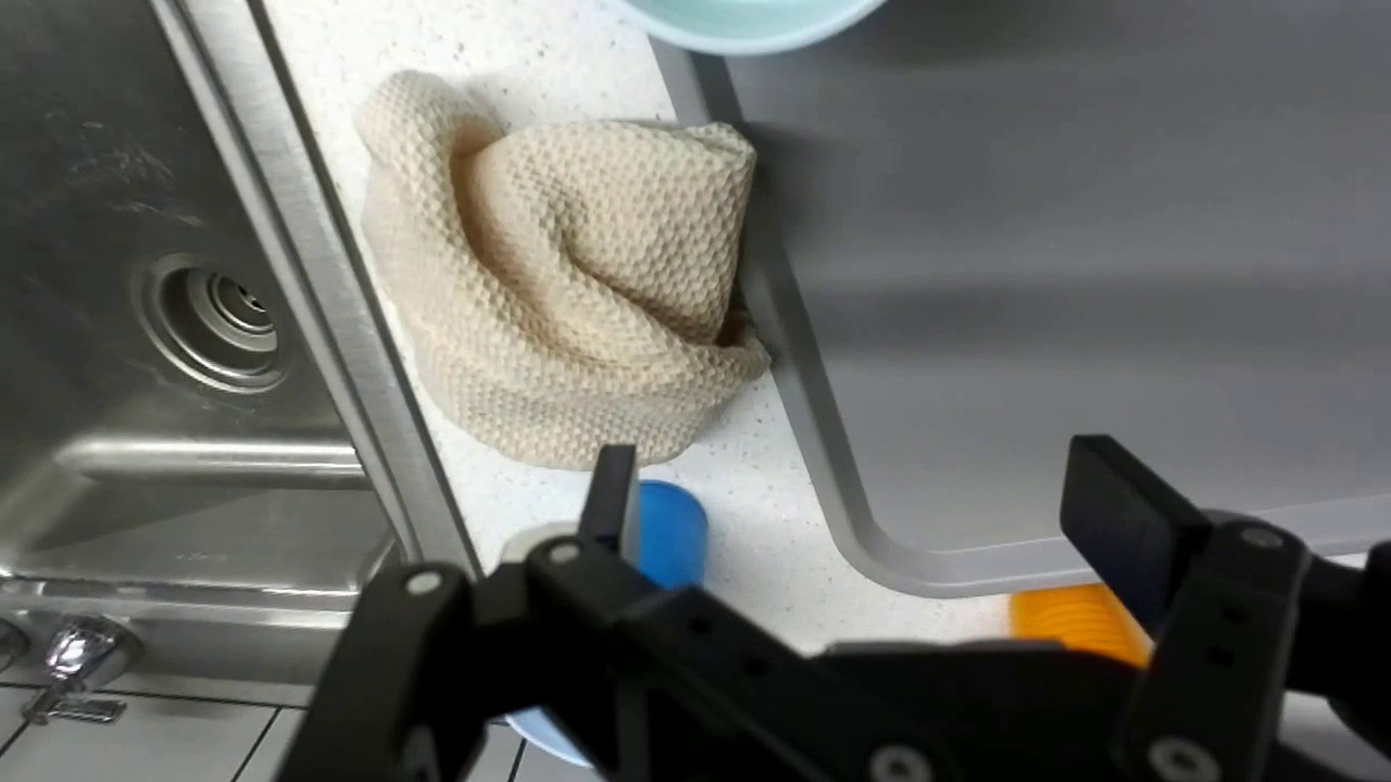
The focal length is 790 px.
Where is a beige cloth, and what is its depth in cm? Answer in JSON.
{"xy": [552, 231], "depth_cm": 27.7}
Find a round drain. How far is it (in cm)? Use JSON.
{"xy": [204, 316], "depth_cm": 60.2}
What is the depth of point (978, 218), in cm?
30.9
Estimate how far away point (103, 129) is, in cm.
48.7
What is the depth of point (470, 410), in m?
0.333
